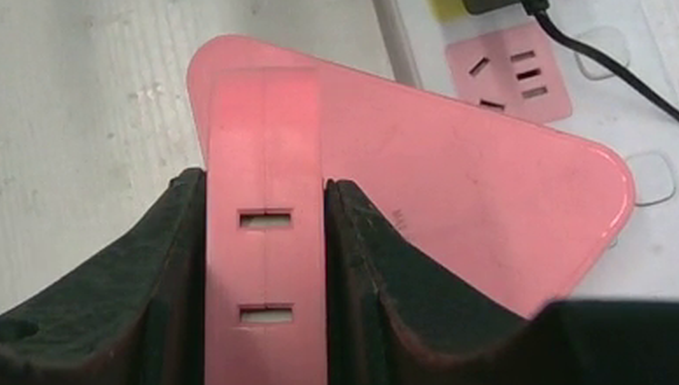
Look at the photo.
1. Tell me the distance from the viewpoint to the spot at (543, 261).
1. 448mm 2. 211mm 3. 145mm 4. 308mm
2.
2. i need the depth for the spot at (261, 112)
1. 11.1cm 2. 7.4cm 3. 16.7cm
1.
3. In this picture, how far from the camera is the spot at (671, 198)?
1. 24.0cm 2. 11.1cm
1.
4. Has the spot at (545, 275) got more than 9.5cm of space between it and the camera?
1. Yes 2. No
1.
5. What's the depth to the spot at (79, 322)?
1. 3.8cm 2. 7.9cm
2.
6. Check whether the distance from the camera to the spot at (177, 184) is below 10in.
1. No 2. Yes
2.
